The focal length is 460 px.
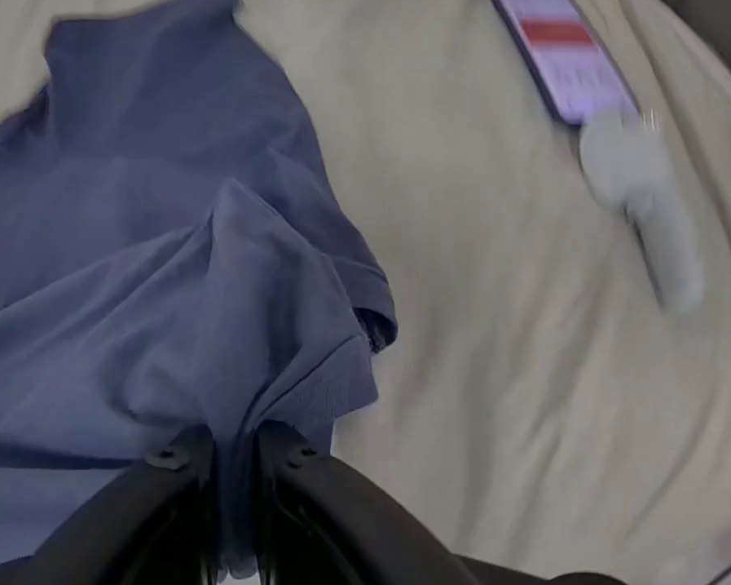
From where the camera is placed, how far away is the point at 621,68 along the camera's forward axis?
31.1 cm

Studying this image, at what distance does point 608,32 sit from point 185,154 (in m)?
0.356

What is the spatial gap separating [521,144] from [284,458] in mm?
257

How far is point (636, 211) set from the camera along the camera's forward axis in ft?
0.862

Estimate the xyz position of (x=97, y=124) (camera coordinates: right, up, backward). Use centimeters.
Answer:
(-17.5, 11.0, -25.6)

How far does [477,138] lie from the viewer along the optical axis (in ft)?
0.918

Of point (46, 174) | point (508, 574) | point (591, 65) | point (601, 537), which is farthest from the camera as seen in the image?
point (591, 65)

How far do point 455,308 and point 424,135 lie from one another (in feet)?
0.366

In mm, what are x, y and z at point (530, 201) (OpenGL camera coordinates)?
(100, 50, -265)

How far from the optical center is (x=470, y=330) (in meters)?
0.233

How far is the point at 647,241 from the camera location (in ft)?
0.841

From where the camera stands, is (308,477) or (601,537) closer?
(308,477)

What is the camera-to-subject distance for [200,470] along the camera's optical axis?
0.083 m

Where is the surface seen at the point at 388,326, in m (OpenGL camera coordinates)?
(0.011, -0.016, -0.218)

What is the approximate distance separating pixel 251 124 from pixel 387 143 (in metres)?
0.084

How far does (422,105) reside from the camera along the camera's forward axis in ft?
0.942

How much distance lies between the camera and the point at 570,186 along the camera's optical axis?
0.887ft

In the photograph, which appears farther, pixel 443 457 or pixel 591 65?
pixel 591 65

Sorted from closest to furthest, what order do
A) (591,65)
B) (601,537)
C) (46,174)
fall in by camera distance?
(601,537), (46,174), (591,65)

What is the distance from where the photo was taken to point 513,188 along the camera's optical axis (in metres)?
0.267

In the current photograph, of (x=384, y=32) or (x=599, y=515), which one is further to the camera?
(x=384, y=32)

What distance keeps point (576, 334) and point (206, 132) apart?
24.0cm

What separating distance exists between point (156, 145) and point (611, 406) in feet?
0.972
